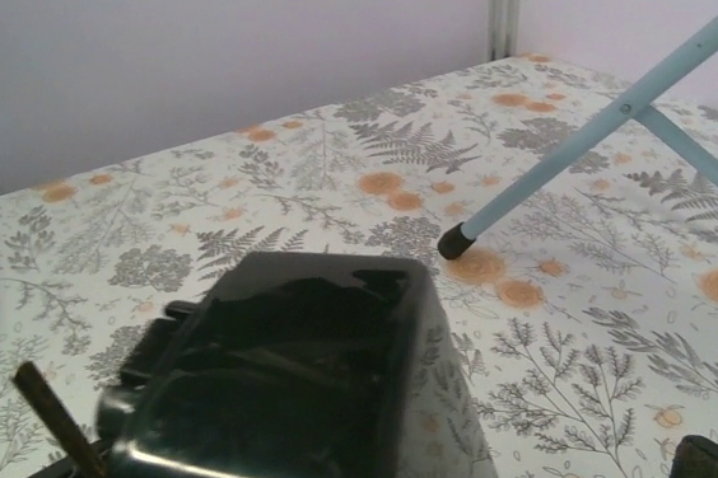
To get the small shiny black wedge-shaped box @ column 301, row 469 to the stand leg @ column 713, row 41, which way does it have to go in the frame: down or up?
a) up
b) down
a
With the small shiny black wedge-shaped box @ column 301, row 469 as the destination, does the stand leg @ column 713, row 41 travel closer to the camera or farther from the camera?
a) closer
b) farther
a
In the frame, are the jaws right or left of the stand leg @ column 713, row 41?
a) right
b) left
b
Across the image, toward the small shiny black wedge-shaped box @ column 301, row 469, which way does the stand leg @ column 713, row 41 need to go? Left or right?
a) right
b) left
b
